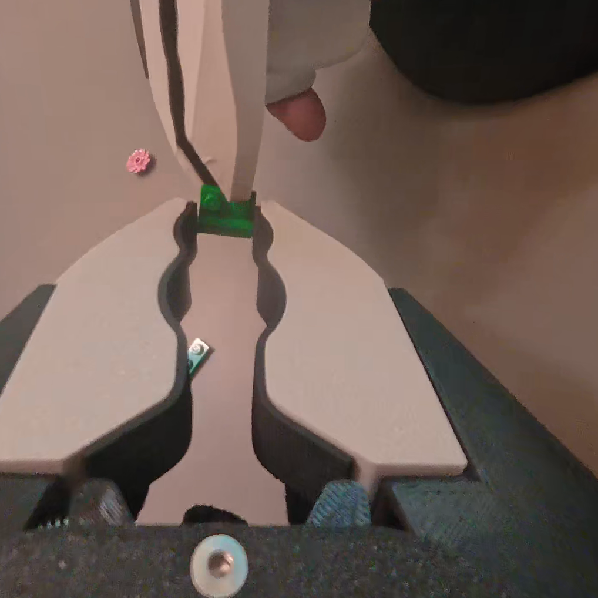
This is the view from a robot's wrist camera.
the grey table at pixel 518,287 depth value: 0.189 m
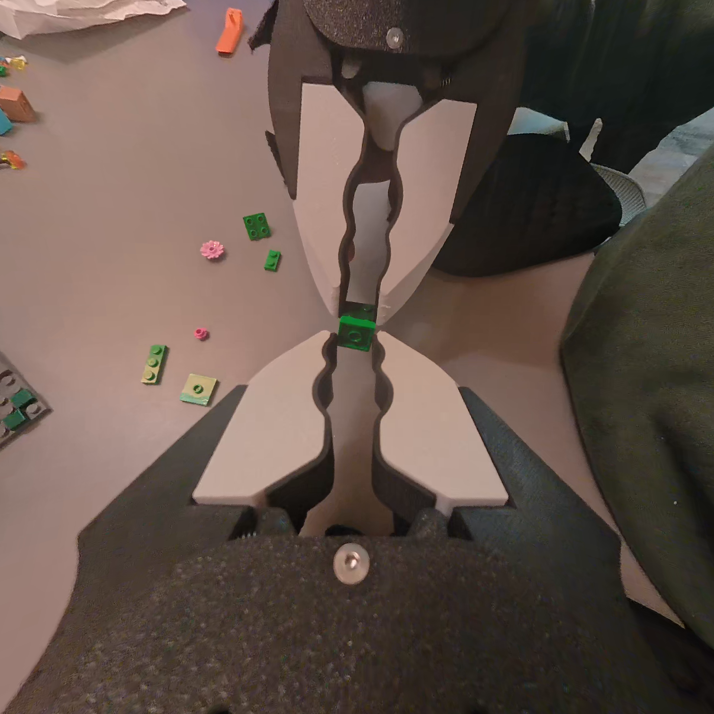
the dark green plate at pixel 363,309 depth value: 0.151 m
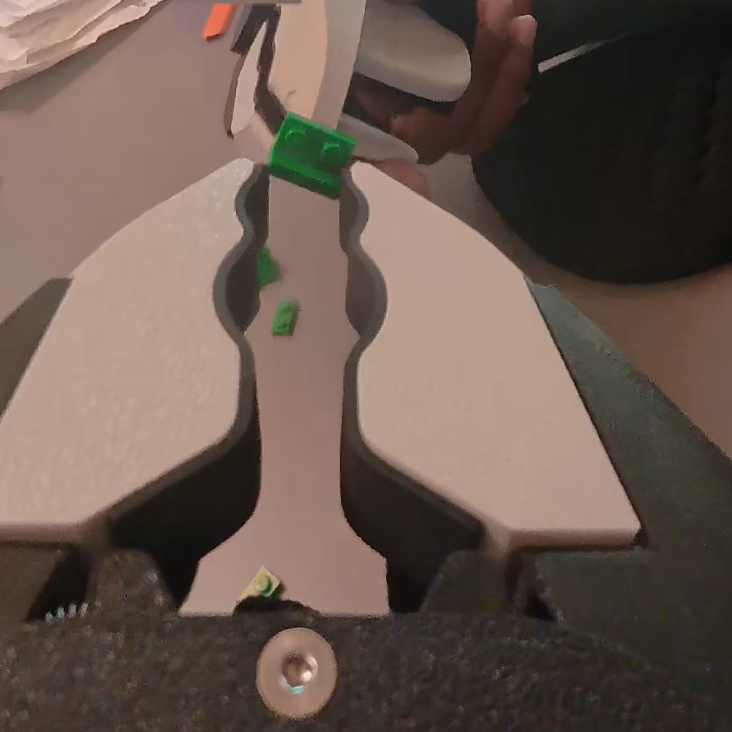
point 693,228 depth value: 0.241 m
